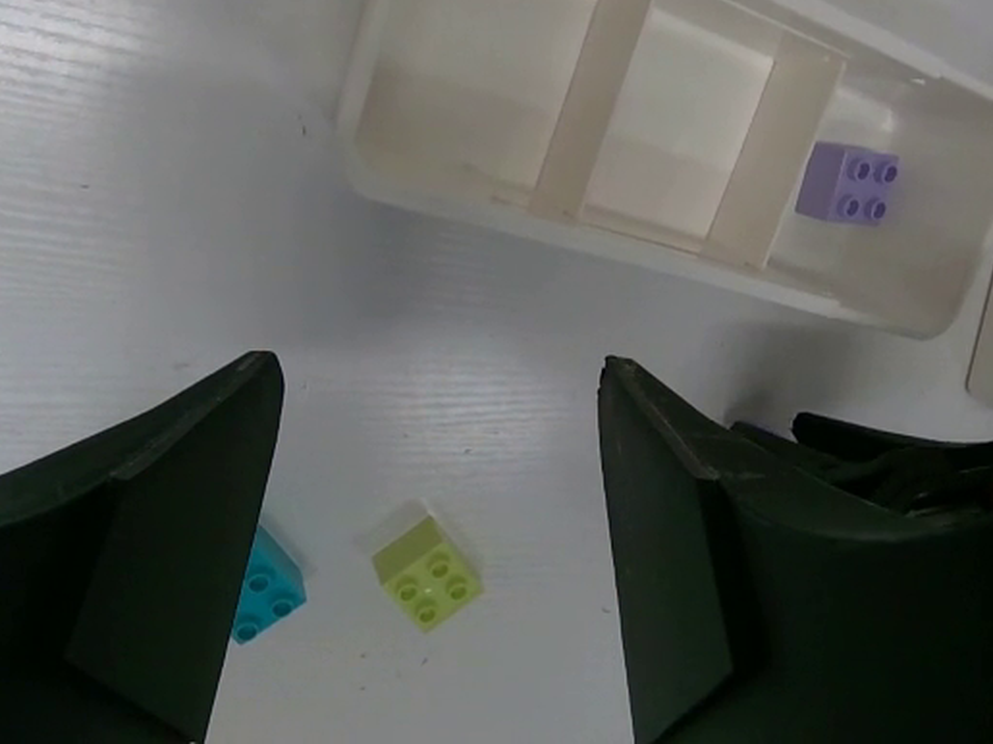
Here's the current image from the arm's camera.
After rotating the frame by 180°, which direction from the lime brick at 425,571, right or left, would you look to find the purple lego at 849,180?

left

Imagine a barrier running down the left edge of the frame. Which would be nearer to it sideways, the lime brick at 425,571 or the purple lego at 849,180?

the lime brick

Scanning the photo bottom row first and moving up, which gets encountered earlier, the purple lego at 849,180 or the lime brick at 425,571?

the lime brick

